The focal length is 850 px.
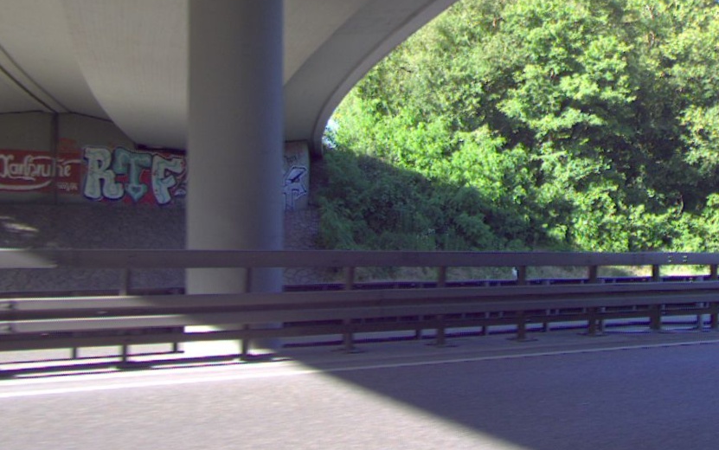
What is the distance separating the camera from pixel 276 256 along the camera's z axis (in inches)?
372

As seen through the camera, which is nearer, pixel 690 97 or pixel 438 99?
pixel 438 99

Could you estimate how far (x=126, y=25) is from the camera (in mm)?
15484

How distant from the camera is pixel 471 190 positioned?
32429 millimetres

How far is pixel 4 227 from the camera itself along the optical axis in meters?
26.7

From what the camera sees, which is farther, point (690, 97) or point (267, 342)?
point (690, 97)

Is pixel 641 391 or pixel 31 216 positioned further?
pixel 31 216

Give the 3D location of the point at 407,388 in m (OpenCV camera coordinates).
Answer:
(0.44, 1.41, 7.62)

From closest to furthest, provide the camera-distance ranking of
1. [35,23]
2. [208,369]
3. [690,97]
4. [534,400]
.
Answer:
[534,400] < [208,369] < [35,23] < [690,97]

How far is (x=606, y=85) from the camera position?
35.3 m

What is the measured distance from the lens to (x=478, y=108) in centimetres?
3979

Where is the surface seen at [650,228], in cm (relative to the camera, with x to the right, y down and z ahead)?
(1296, 15, 3780)

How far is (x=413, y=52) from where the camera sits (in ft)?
124

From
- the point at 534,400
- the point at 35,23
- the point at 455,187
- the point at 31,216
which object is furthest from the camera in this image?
the point at 455,187

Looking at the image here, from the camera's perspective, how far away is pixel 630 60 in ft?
120

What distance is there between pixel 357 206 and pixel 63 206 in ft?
35.2

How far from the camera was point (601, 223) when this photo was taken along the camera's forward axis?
119ft

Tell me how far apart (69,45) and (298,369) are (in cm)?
1424

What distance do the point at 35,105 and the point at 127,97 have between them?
8.14 meters

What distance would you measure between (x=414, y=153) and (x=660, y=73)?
1206 centimetres

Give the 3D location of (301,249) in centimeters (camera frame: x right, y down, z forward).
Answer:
(-65, 26, 960)

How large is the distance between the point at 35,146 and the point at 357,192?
11.8 metres

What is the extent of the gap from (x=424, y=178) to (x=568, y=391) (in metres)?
27.6
